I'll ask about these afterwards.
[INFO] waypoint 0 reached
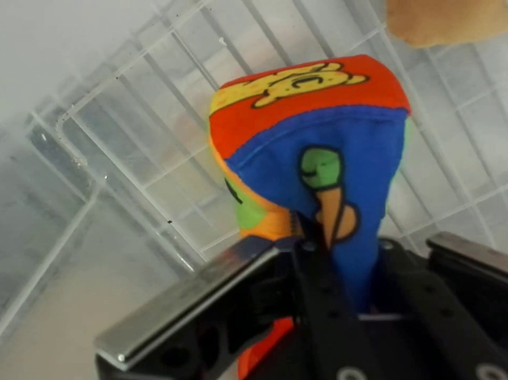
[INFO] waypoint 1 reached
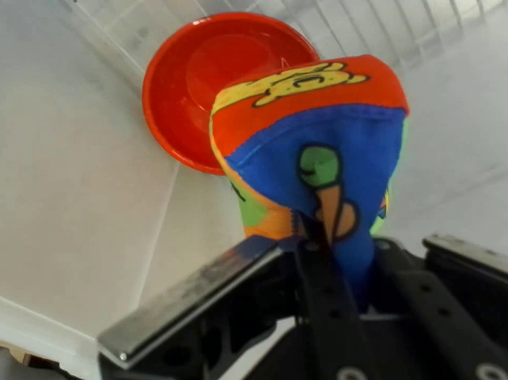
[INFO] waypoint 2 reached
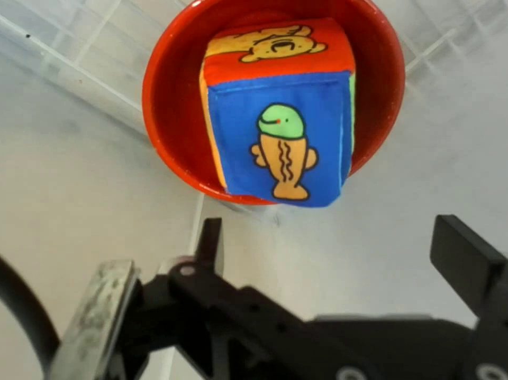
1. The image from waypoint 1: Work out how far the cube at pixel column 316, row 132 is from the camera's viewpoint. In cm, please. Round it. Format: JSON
{"value_cm": 13}
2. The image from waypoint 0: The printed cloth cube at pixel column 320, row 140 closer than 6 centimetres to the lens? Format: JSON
{"value": false}
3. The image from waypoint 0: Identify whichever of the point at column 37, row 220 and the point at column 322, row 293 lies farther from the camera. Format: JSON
{"value": "point at column 37, row 220"}
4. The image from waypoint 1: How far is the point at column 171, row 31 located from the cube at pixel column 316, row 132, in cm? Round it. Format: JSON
{"value_cm": 26}
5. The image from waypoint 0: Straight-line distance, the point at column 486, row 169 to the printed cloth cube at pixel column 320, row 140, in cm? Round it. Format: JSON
{"value_cm": 14}
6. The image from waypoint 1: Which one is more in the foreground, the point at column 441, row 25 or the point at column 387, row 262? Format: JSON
{"value": "point at column 387, row 262"}
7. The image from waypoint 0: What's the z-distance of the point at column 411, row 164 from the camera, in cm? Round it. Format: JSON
{"value_cm": 22}
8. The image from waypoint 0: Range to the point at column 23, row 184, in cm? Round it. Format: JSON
{"value_cm": 22}
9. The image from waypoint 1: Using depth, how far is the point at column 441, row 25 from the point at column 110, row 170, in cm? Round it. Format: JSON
{"value_cm": 31}
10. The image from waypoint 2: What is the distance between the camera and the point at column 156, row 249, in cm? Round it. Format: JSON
{"value_cm": 26}
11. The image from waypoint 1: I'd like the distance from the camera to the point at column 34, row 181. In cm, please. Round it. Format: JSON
{"value_cm": 24}
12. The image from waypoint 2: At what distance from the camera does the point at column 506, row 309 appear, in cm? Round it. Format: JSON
{"value_cm": 9}
